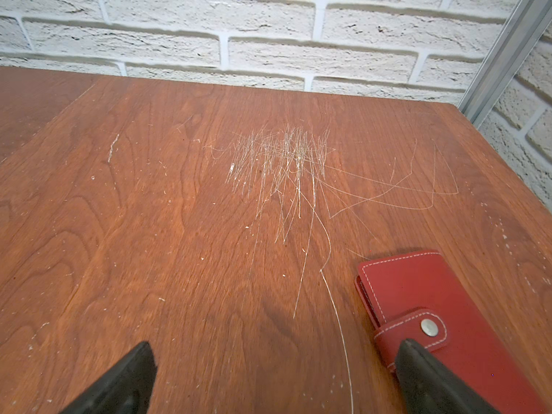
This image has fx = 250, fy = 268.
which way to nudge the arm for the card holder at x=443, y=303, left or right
right
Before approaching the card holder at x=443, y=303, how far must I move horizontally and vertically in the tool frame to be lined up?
right: 0.119 meters / down: 0.042 meters
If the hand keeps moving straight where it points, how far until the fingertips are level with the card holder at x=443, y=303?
0.064 meters
